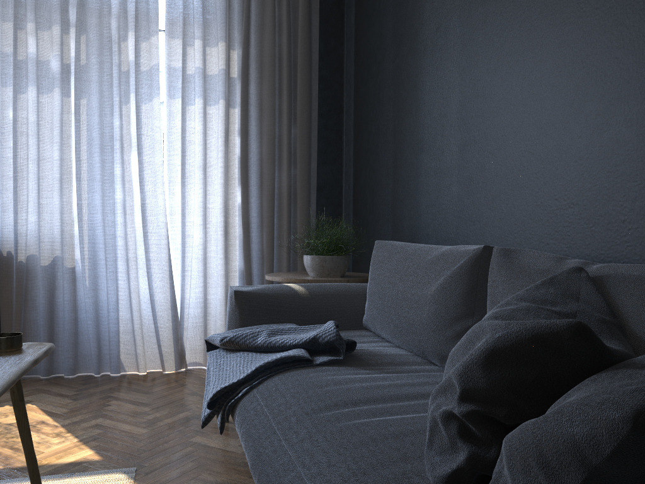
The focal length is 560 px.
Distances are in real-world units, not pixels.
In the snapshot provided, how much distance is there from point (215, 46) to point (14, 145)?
127 centimetres

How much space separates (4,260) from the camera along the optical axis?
311 cm

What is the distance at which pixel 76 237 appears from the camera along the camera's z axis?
321 cm

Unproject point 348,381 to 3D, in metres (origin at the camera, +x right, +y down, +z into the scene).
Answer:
(0.07, 0.35, 1.52)

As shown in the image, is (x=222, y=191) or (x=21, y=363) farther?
(x=222, y=191)

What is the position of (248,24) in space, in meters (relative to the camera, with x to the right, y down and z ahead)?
(-0.45, -1.37, 3.39)

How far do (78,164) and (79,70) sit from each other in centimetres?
52

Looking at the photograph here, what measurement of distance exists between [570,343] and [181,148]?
2926mm

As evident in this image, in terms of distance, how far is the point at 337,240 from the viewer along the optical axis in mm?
2787

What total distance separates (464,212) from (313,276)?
860 millimetres

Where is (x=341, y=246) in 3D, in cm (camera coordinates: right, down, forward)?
(10, -2, 282)

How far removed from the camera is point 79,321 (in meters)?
3.22

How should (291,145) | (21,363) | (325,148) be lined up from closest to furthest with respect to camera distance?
(21,363), (291,145), (325,148)

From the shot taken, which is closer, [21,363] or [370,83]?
[21,363]

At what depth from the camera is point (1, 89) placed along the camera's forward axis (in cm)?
308

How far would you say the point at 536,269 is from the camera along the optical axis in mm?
1328

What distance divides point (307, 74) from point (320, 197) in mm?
796

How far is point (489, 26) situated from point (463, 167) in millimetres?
531

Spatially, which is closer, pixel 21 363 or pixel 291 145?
pixel 21 363

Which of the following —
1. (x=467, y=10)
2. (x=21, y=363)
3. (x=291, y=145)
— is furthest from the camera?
(x=291, y=145)

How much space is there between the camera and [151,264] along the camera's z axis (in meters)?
3.25

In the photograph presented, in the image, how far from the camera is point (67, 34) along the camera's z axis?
3.13 metres

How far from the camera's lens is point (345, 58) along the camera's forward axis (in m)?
3.78
